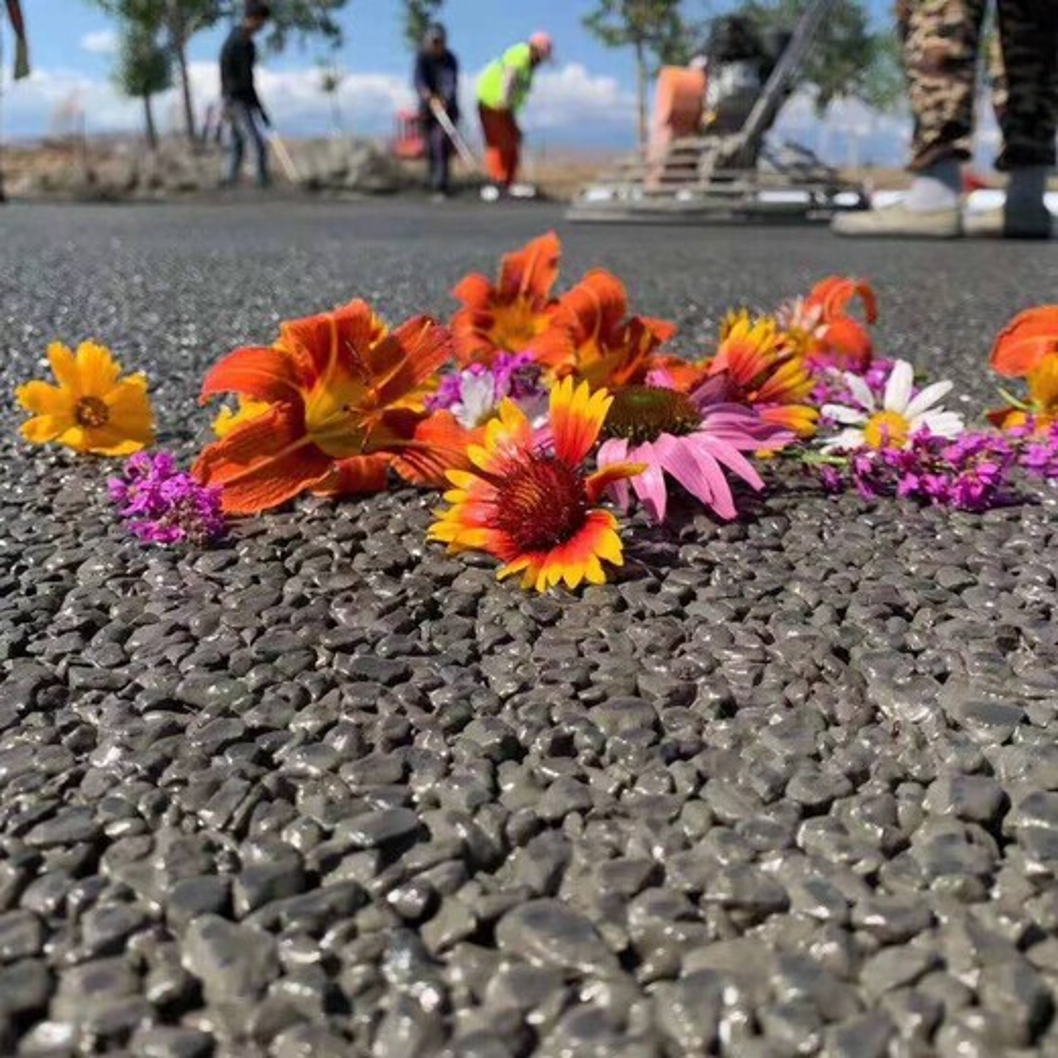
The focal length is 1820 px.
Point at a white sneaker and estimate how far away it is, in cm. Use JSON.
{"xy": [1008, 224], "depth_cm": 382.2}
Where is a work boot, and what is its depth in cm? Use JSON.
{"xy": [898, 222], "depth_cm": 378.3}
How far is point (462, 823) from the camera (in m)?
1.368
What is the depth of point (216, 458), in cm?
163.8
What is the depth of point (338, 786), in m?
1.391
